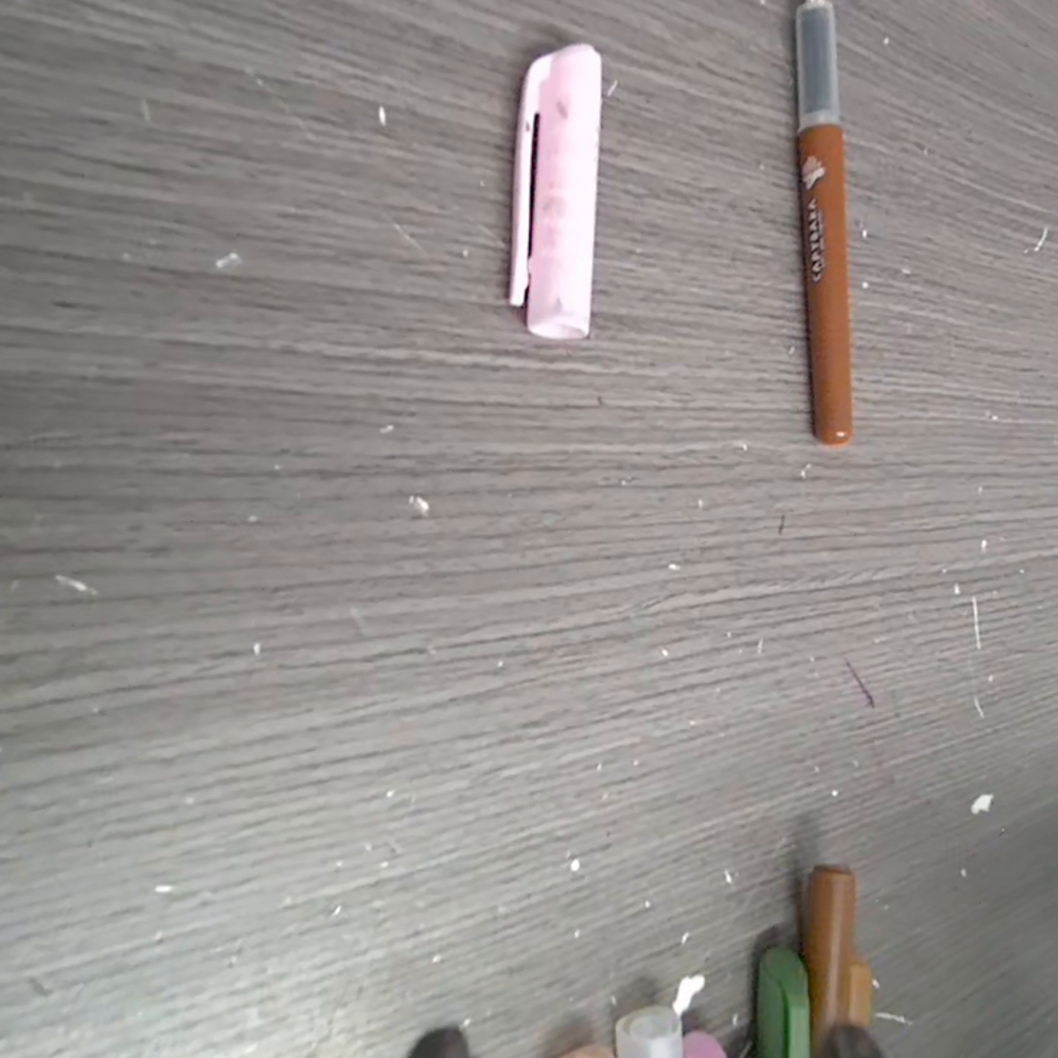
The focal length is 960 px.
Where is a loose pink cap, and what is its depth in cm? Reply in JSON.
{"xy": [555, 190], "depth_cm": 20.1}
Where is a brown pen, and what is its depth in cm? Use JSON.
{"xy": [824, 288], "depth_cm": 26.1}
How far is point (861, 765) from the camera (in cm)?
28.3
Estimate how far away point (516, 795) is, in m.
0.205
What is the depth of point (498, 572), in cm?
20.3
